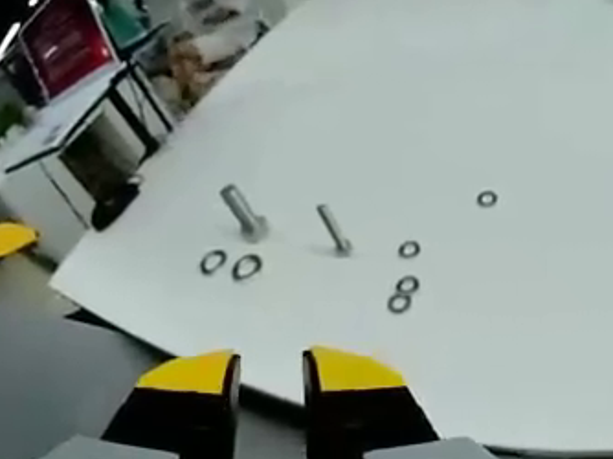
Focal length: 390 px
(1) does the spot at (109, 292) exceed 24 cm in distance from the camera
Solution: yes
(2) Please report the distance between the lens and the spot at (522, 261). (Unit: centimetres)
Solution: 27.9 cm
(3) Estimate depth: the spot at (353, 347). (Unit: centimetres)
Solution: 29.6 cm
